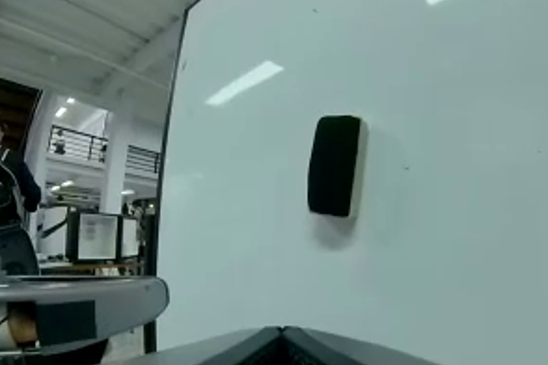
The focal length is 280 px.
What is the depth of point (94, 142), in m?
3.017
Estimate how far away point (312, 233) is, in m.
0.332
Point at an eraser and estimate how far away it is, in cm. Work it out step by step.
Location: (334, 168)
Endpoints: (330, 217), (342, 115)
Span in the image = sqrt((342 - 330)^2 + (217 - 115)^2) = 103 px
Real span: about 10.9 cm
Depth = focal length * real span / span in the image = 280 * 10.9 / 103 = 29.6 cm
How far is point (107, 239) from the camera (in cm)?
225.4
